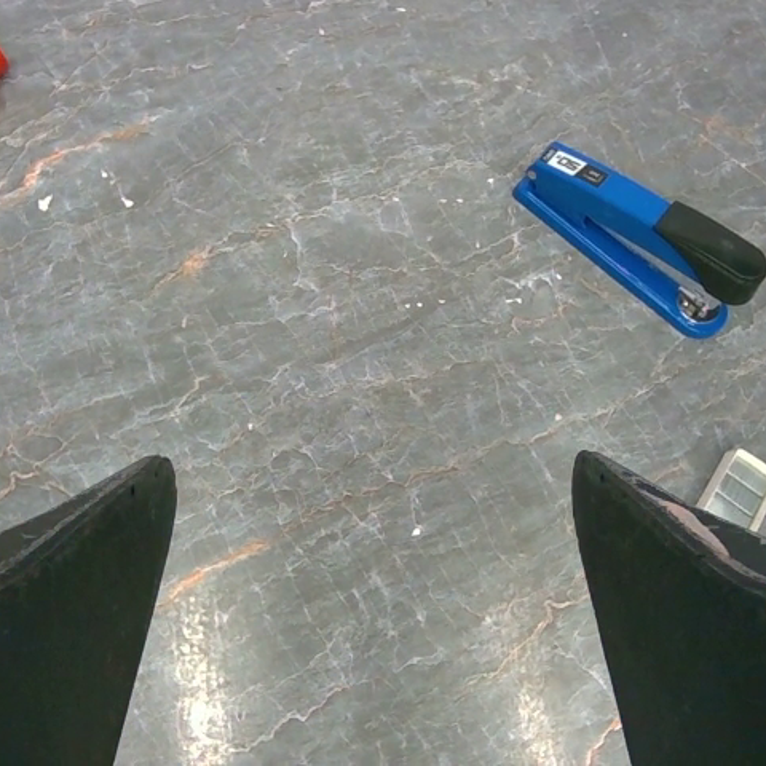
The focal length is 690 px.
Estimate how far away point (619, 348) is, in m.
0.414
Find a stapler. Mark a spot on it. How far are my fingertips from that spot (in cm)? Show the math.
Where the fingertips would meet: at (370, 471), depth ~ 14.9 cm
Stapler: at (639, 232), depth ~ 39.1 cm
Forward = object depth - fingertip depth = 39.1 - 14.9 = 24.2 cm
Right of the fingertips ~ 15.0 cm
Down from the fingertips ~ -10.6 cm
Straight-line distance = sqrt(forward**2 + right**2 + down**2) = sqrt(24.2**2 + 15.0**2 + (-10.6)**2) = 30.4 cm
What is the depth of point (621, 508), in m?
0.118
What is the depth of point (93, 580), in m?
0.105
